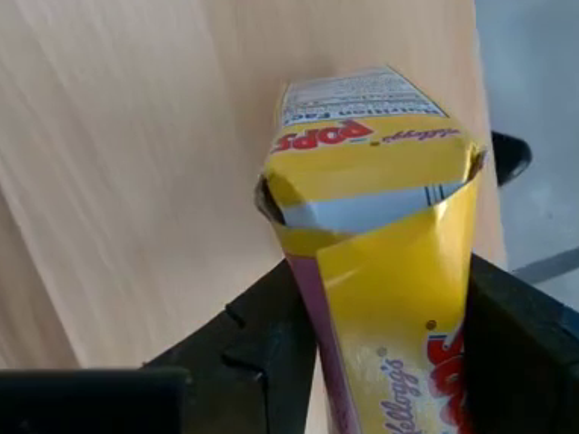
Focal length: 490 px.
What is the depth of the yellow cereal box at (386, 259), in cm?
7.6
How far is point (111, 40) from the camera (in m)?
0.18
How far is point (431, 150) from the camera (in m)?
0.07
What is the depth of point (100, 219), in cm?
19.0
